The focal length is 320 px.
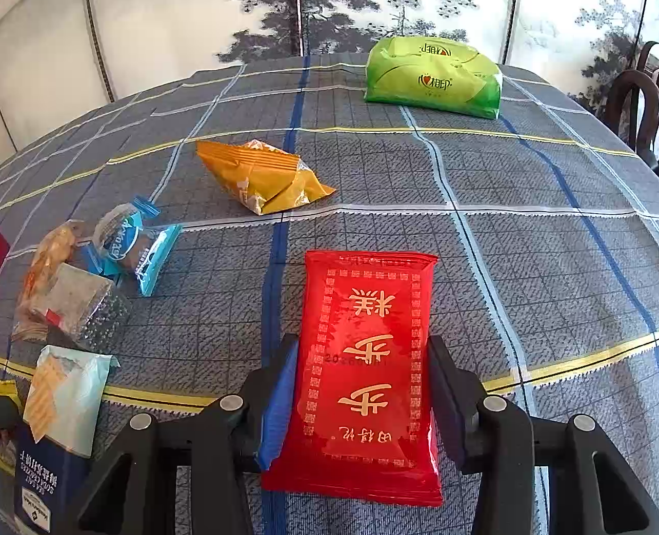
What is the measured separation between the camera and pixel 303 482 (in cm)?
9.1

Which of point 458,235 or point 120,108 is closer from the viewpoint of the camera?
point 458,235

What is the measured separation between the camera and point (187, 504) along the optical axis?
3.50 inches

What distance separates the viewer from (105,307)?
0.125 meters

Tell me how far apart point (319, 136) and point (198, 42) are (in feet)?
1.737

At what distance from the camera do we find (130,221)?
0.157 m

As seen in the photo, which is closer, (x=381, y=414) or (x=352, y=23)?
(x=381, y=414)

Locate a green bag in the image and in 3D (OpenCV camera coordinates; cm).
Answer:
(434, 79), at (9.3, -17.5, 24.2)

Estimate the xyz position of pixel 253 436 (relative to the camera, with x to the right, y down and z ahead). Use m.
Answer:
(-0.020, 0.042, 0.069)

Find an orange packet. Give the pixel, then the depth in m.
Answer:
[262, 176], 0.166 m

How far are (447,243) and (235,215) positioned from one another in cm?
12.6

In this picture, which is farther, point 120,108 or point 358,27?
point 358,27

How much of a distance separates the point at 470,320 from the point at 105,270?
0.662 ft

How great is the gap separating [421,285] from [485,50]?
748 millimetres

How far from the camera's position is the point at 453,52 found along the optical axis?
248 mm

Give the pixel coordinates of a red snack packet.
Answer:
[370, 366]

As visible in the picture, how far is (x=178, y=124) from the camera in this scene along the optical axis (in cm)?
29.3

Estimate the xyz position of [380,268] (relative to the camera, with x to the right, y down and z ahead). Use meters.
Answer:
(0.022, 0.001, 0.134)

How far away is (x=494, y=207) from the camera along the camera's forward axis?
0.584 feet

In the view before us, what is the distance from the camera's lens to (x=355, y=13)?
478mm
